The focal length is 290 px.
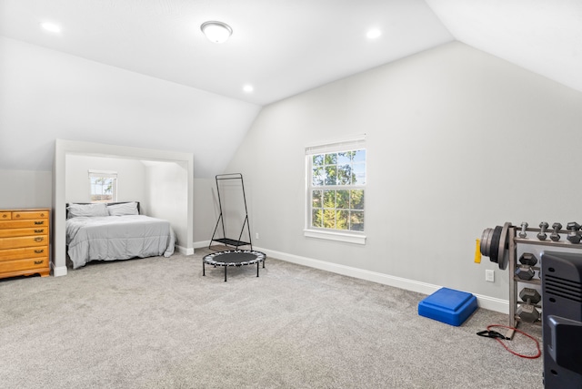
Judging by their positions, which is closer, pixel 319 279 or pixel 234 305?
pixel 234 305

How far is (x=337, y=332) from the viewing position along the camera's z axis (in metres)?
2.58

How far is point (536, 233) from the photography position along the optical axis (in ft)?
9.09

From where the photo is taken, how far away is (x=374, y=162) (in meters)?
3.99

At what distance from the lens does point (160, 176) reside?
6867mm

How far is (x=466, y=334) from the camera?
253cm

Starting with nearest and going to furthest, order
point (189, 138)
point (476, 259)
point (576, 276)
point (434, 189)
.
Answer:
point (576, 276) < point (476, 259) < point (434, 189) < point (189, 138)

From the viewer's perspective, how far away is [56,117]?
4.14 meters

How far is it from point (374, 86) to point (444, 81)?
0.91 m

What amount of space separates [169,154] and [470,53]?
4.89 m

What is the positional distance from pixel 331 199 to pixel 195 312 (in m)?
2.58

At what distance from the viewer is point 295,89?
4801 millimetres

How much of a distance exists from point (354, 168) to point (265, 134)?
2.05 meters

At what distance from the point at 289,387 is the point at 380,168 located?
2.87 metres

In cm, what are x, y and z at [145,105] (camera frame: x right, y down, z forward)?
(-228, -140, 457)

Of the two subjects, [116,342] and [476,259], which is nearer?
[116,342]

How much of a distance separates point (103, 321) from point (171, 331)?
2.52ft

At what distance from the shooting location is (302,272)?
14.6 ft

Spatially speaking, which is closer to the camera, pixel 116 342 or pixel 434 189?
pixel 116 342

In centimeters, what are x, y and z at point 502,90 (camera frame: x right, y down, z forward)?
(214, -105, 295)

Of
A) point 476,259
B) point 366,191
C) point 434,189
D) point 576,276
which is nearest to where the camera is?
point 576,276

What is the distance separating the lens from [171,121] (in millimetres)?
5031

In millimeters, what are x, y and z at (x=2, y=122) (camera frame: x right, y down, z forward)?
(-3887, -967, 3916)
